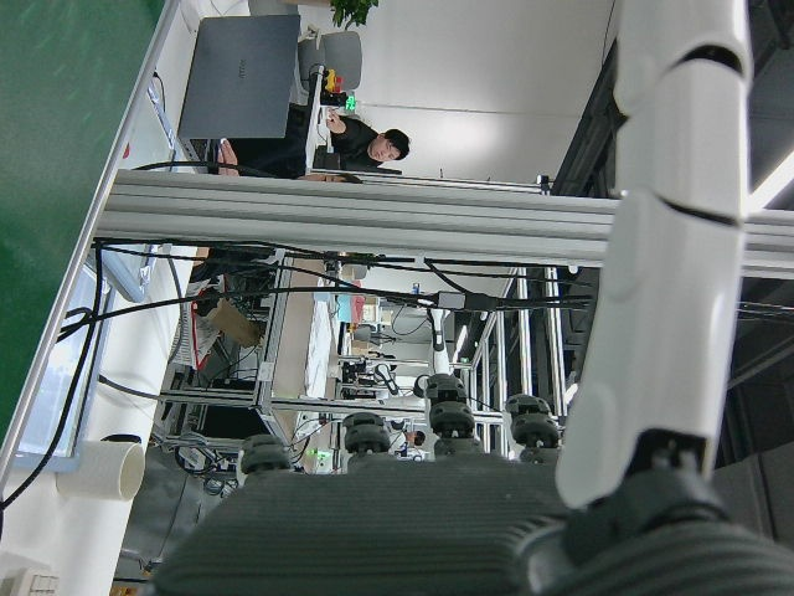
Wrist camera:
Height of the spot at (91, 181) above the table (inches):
0.0
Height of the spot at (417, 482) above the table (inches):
7.6
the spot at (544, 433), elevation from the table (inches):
9.6
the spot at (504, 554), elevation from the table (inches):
8.0
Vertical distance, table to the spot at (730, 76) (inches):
9.2
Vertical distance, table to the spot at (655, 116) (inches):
8.8
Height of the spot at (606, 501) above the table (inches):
8.5
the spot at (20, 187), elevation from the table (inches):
0.0
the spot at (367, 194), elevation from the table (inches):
6.3
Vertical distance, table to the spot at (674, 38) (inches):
8.9
